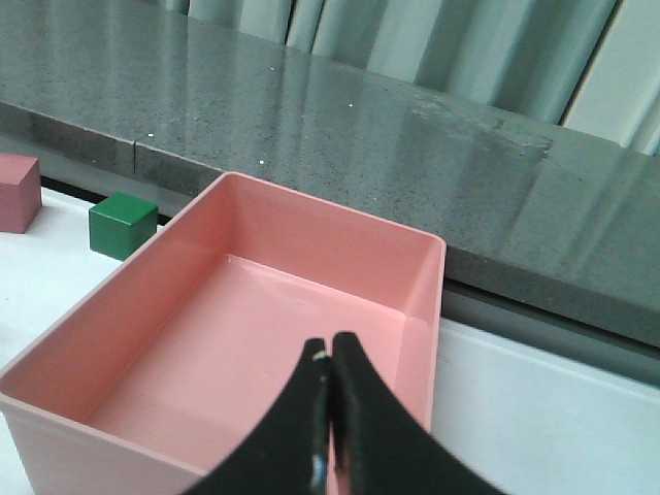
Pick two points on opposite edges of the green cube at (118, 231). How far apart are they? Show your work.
Real size ≈ 6.5 cm
Endpoints: (111, 256), (130, 196)
Size in pixels = √((130 - 111)² + (256 - 196)²) = 63 px
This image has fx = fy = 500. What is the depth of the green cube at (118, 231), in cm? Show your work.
Distance = focal length × real size / size in pixels = 500 × 6.5 / 63 = 51.6 cm
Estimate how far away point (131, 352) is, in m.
0.411
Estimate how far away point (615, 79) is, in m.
0.914
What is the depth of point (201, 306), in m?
0.488
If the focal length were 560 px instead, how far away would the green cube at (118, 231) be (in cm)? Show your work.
Distance = focal length × real size / size in pixels = 560 × 6.5 / 63 = 57.8 cm
